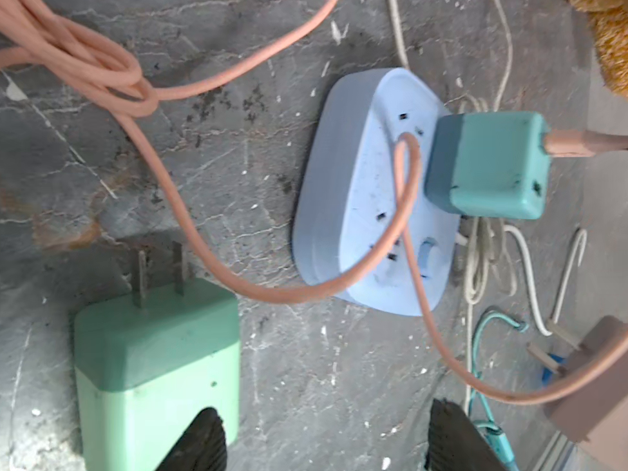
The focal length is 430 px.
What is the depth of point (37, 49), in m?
0.092
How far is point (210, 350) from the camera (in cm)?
12.4
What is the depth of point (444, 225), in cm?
22.0
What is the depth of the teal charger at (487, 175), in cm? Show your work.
Real size ≈ 4.3 cm
Endpoints: (485, 216), (492, 112)
Size in pixels = √((492 − 485)² + (216 − 112)²) = 104 px
Depth = focal length × real size ÷ size in pixels = 430 × 4.3 ÷ 104 = 17.8 cm
